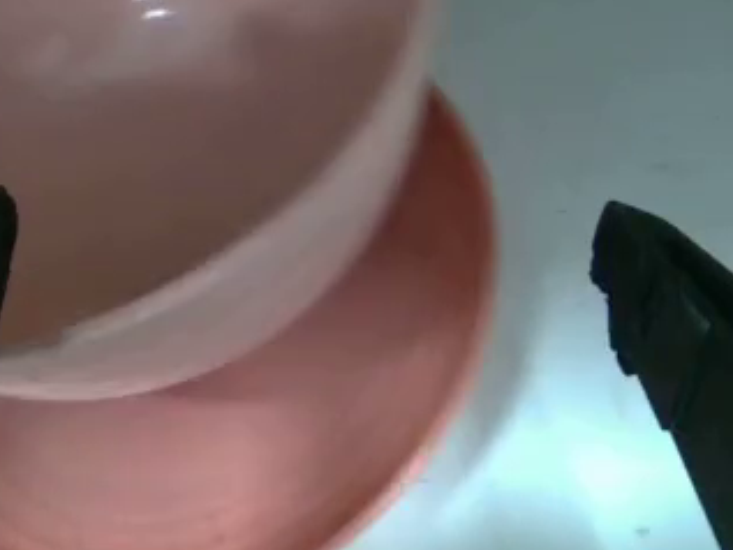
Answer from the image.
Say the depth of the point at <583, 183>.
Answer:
About 16.4 cm from the camera.
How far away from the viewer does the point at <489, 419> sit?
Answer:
I'd estimate 14.5 cm.
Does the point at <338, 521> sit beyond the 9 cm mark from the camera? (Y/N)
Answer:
Y
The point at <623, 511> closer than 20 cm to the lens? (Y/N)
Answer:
Y
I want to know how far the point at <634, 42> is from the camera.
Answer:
It's roughly 17.8 cm from the lens.
